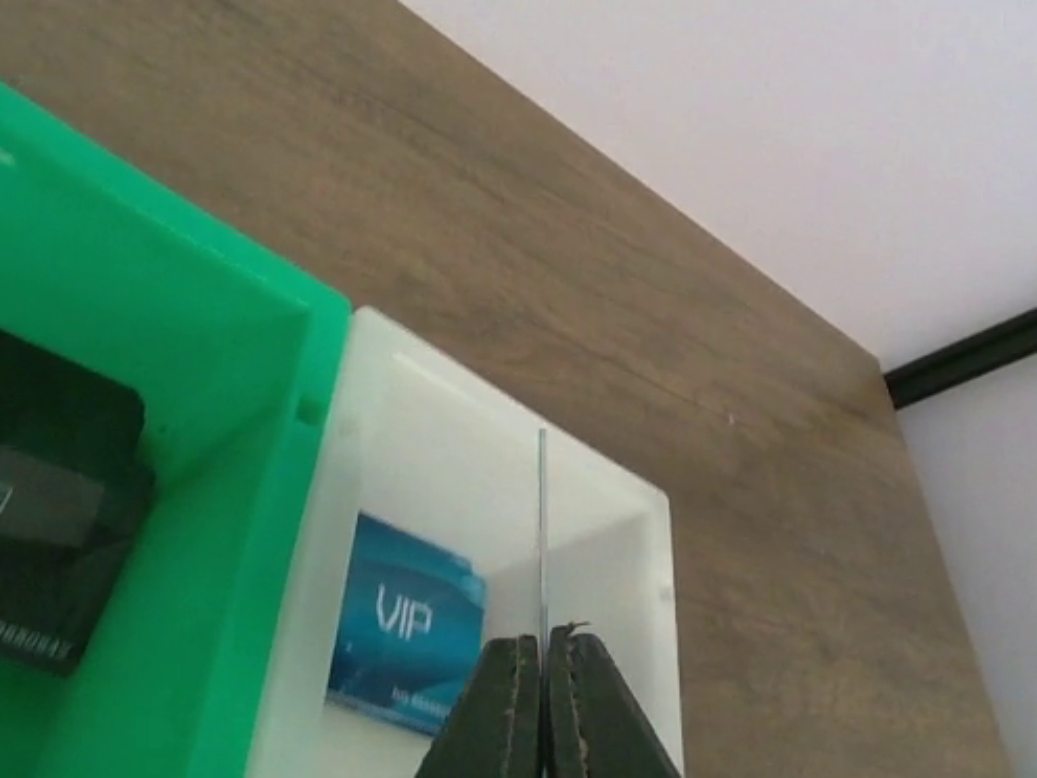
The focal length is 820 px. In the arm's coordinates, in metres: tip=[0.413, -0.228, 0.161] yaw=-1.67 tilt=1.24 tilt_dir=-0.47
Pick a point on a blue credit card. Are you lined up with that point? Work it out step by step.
Blue credit card: pixel (412, 611)
Where the gripper would land if lowered straight down: (243, 776)
Error right in the image ≈ 0.077 m
Error up in the image ≈ 0.067 m
Image right, in the arm's axes = (cos(yaw), sin(yaw)) = (cos(-1.67), sin(-1.67)) = (-0.099, -0.995)
Image up, in the arm's axes = (-sin(yaw), cos(yaw)) = (0.995, -0.099)
Move = error right × image right + error up × image up = 0.077 × (-0.099, -0.995) + 0.067 × (0.995, -0.099) = (0.059, -0.083) m
New position = tip + move = (0.413, -0.228) + (0.059, -0.083) = (0.472, -0.311) m
Distance to move = √(0.059² + (-0.083)²) = 0.102 m
Lined up (within 0.02 m)? 0.102 ≥ 0.02, so no
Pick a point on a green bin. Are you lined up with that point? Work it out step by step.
Green bin: pixel (9, 772)
Where the gripper would land if lowered straight down: (243, 776)
Error right in the image ≈ -0.014 m
Error up in the image ≈ 0.010 m
Image right, in the arm's axes = (cos(yaw), sin(yaw)) = (cos(-1.67), sin(-1.67)) = (-0.099, -0.995)
Image up, in the arm's axes = (-sin(yaw), cos(yaw)) = (0.995, -0.099)
Move = error right × image right + error up × image up = -0.014 × (-0.099, -0.995) + 0.010 × (0.995, -0.099) = (0.011, 0.013) m
New position = tip + move = (0.413, -0.228) + (0.011, 0.013) = (0.424, -0.215) m
Distance to move = √(0.011² + 0.013²) = 0.017 m
Lined up (within 0.02 m)? 0.017 < 0.02, so yes
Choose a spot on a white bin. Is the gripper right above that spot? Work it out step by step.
White bin: pixel (431, 452)
Where the gripper would land if lowered straight down: (243, 776)
Error right in the image ≈ 0.049 m
Error up in the image ≈ 0.094 m
Image right, in the arm's axes = (cos(yaw), sin(yaw)) = (cos(-1.67), sin(-1.67)) = (-0.099, -0.995)
Image up, in the arm's axes = (-sin(yaw), cos(yaw)) = (0.995, -0.099)
Move = error right × image right + error up × image up = 0.049 × (-0.099, -0.995) + 0.094 × (0.995, -0.099) = (0.089, -0.058) m
New position = tip + move = (0.413, -0.228) + (0.089, -0.058) = (0.502, -0.286) m
Distance to move = √(0.089² + (-0.058)²) = 0.106 m
Lined up (within 0.02 m)? 0.106 ≥ 0.02, so no
